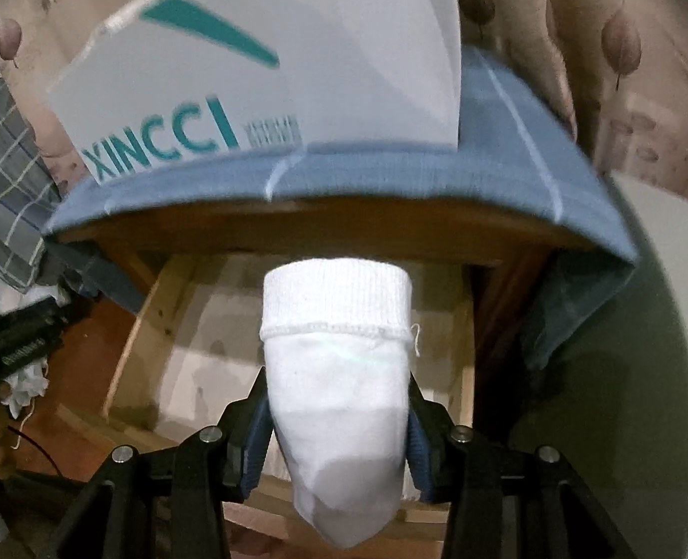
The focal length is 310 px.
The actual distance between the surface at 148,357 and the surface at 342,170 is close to thirteen inches.
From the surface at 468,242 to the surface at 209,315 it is thirteen inches.
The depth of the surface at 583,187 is four inches.
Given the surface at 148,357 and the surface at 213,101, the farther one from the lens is the surface at 148,357.
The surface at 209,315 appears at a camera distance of fifteen inches.
